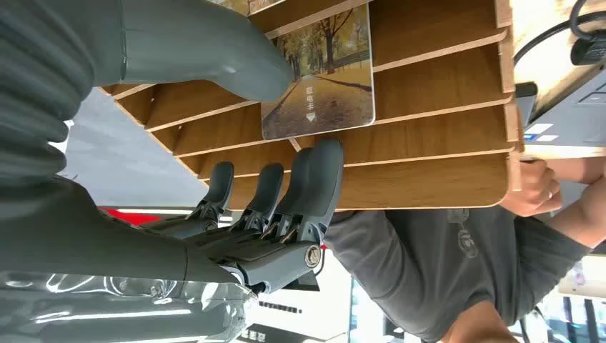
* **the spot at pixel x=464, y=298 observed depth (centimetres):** 62
